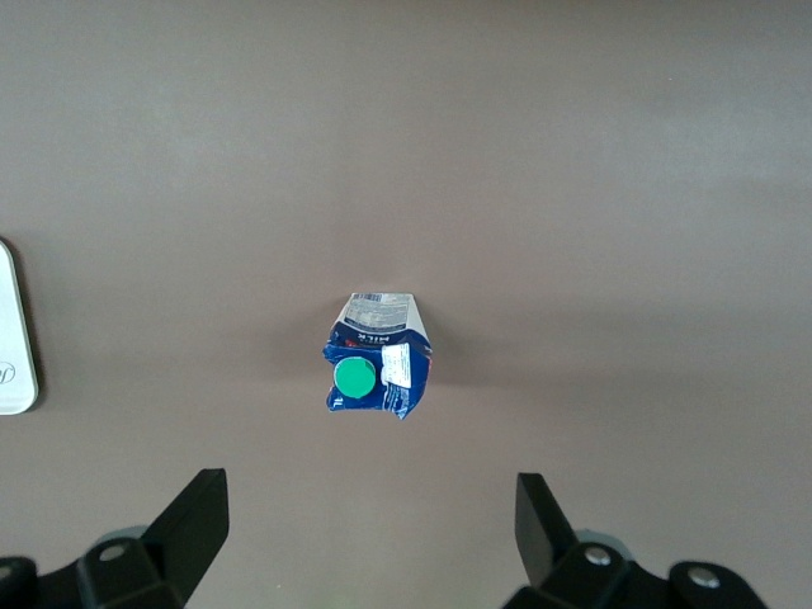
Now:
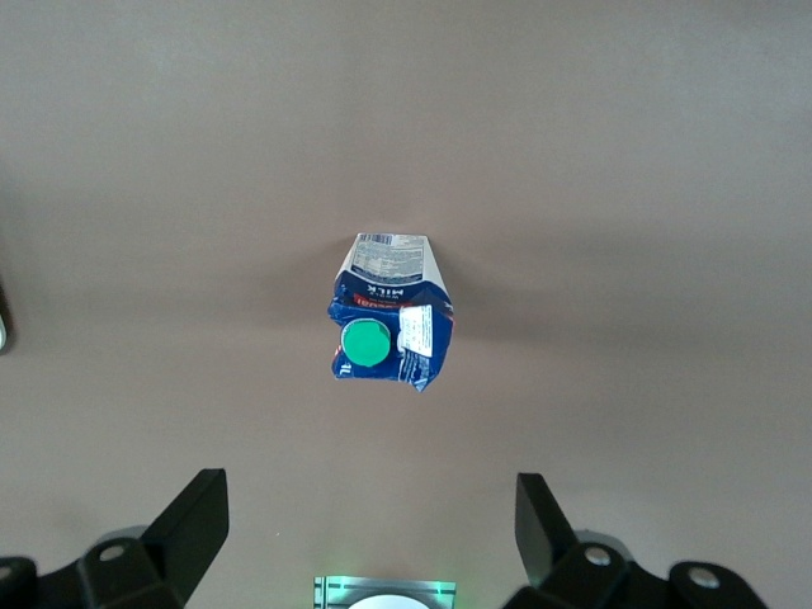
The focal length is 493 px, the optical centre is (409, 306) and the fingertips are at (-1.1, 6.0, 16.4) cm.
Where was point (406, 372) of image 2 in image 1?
[389, 402]
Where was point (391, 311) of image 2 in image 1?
[375, 349]
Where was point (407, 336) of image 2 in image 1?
[390, 371]
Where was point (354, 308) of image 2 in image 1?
[344, 348]
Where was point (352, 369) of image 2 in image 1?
[343, 402]
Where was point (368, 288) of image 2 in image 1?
[359, 336]
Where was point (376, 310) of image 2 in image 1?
[362, 349]
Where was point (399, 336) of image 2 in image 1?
[382, 371]
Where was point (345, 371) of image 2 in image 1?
[338, 403]
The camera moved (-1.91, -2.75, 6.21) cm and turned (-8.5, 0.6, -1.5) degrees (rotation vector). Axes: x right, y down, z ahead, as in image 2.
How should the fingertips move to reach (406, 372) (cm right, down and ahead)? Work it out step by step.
Match in image 1: (389, 402)
Lens distortion: small
Without the rotation = (389, 402) rotated by (8.5, -0.6, 1.5) degrees = (383, 327)
Parallax in y = 327 − 372 = -45 px
Pixels from centre = 327 − 306 = 21 px
Depth = (focal length × move down − pixels from centre × move ahead) / parallax = (493 × (-2.75) − 21 × 6.21) / (-45) = (-1355.75 − 130.41) / (-45) = -1486.16 / (-45) = 33.0 cm
Right of the camera = (x − centre x) × depth / focal length = (406 − 409) × 33.0 / 493 = -0.2 cm
Down from the camera = (y − centre y) × depth / focal length = (372 − 306) × 33.0 / 493 = 4.4 cm
Offset = (right, down, depth) − fingertips = (-0.2, 4.4, 33.0) − (-1.1, 6.0, 16.4) = (0.9, -1.6, 16.6) cm
Between the fingers? no
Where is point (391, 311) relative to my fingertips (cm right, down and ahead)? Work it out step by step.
Match in image 1: (375, 349)
Lens distortion: small
Without the rotation = (375, 349) rotated by (8.5, -0.6, 1.5) degrees = (370, 275)
Parallax in y = 275 − 311 = -36 px
Pixels from centre = 275 − 306 = -31 px
Depth = (focal length × move down − pixels from centre × move ahead) / parallax = (493 × (-2.75) − (-31) × 6.21) / (-36) = (-1355.75 − (-192.51)) / (-36) = -1163.24 / (-36) = 32.3 cm
Right of the camera = (x − centre x) × depth / focal length = (391 − 409) × 32.3 / 493 = -1.2 cm
Down from the camera = (y − centre y) × depth / focal length = (311 − 306) × 32.3 / 493 = 0.3 cm
Offset = (right, down, depth) − fingertips = (-1.2, 0.3, 32.3) − (-1.1, 6.0, 16.4) = (-0.1, -5.7, 15.9) cm
Between the fingers? no
